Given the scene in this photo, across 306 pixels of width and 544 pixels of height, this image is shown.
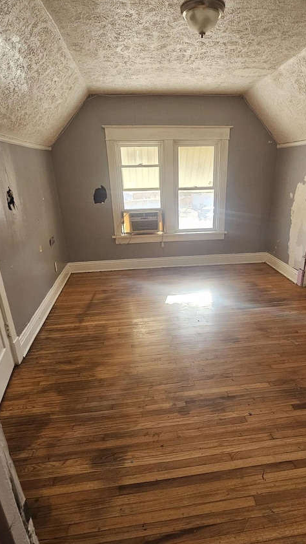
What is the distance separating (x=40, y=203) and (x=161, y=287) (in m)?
1.91

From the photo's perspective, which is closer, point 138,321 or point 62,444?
point 62,444

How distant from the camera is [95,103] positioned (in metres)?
4.58

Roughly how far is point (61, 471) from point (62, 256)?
3517 millimetres

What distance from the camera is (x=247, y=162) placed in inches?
195

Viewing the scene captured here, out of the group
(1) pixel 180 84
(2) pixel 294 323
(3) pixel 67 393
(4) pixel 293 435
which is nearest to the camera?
(4) pixel 293 435

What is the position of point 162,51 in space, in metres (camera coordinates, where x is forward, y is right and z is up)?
(2.95, 0.10, 1.99)

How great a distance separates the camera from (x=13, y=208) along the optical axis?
3106 mm

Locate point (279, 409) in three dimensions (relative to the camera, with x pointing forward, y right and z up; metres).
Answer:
(2.08, 0.92, -1.00)

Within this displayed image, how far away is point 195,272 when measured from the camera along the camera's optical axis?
5.00 meters

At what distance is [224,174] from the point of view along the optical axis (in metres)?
4.96

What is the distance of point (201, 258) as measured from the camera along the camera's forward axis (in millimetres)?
5314

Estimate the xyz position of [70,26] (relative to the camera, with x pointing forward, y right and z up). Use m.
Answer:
(2.42, -0.59, 1.77)

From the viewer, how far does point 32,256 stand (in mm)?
3530

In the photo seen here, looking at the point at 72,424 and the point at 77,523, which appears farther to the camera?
the point at 72,424

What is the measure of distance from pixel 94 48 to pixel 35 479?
332 cm

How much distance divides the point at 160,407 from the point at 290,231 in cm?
357

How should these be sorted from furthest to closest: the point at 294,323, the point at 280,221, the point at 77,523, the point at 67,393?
the point at 280,221 → the point at 294,323 → the point at 67,393 → the point at 77,523

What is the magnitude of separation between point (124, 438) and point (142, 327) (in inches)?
58.5

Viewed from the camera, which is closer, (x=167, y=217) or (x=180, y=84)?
(x=180, y=84)

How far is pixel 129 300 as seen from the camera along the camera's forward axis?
159 inches

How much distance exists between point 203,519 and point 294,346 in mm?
1872

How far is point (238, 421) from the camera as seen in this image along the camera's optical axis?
6.55 feet
